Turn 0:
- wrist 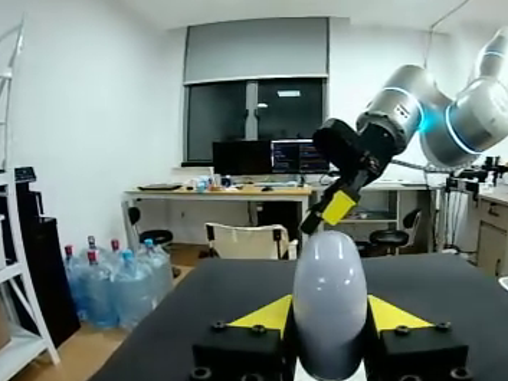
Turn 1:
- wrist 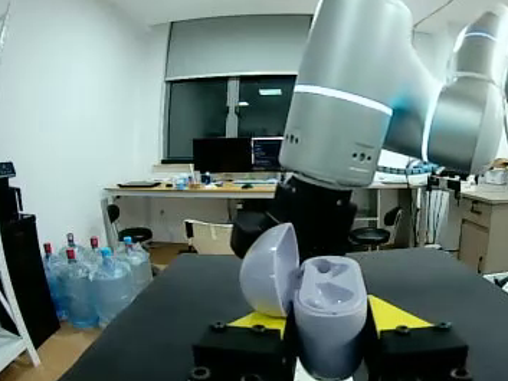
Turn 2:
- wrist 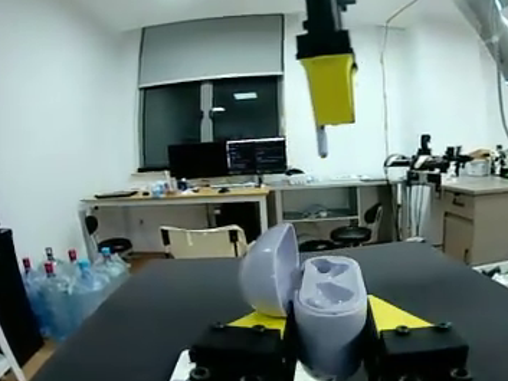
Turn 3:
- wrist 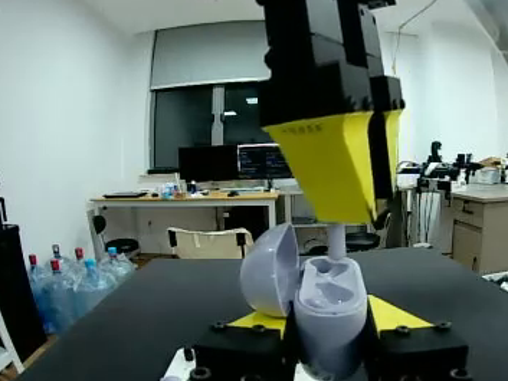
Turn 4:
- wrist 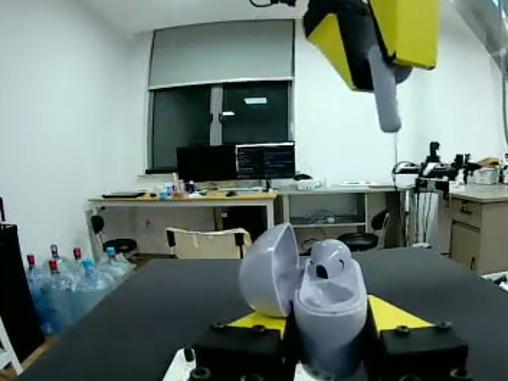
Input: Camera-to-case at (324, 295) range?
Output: ~0.09 metres.
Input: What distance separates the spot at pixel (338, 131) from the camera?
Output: ~2.86 metres.
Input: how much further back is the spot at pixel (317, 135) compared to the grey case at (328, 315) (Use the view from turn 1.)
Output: ~0.15 metres.
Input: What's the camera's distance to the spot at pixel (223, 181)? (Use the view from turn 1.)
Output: ~2.78 metres.
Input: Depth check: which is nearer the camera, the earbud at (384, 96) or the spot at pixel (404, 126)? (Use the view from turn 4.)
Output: The earbud at (384, 96).
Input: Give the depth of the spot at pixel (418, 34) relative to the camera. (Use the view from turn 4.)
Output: ~0.07 metres.
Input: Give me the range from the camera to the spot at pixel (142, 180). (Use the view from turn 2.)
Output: ~3.13 metres.
